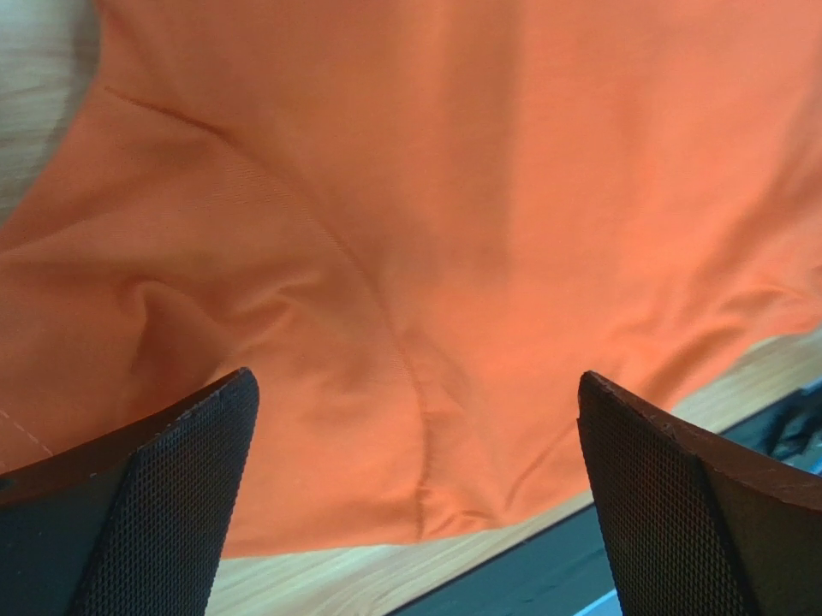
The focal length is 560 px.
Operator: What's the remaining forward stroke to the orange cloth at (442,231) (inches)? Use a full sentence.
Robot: Looking down the gripper's axis, the fingertips are behind the orange cloth at (442,231) by 2.0 inches.
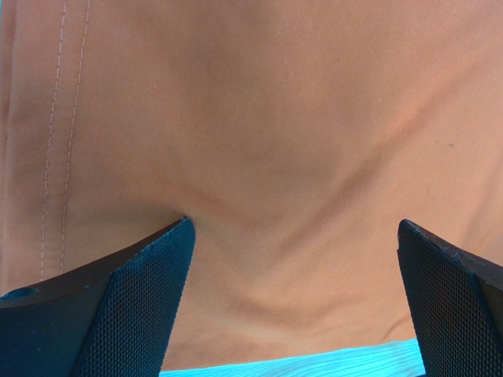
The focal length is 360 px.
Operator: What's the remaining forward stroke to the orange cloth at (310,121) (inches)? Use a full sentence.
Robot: Looking down the gripper's axis, the fingertips are behind the orange cloth at (310,121) by 1.7 inches.
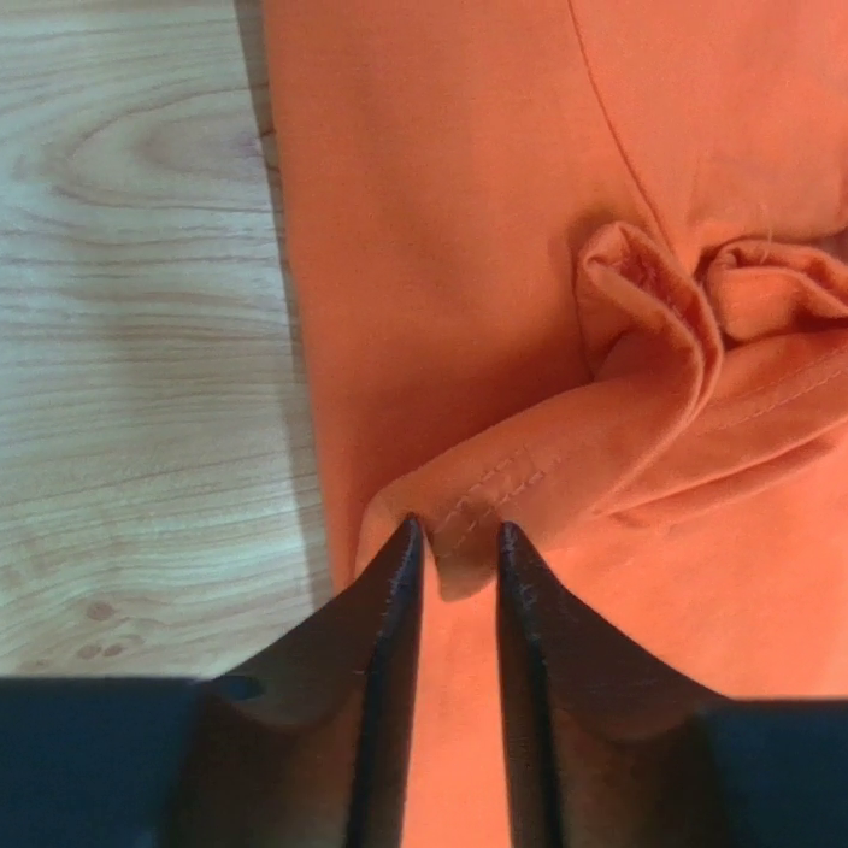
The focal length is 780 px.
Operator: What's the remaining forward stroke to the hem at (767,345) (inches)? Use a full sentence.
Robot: Looking down the gripper's axis, the fingertips are behind the hem at (767,345) by 2.8 inches.
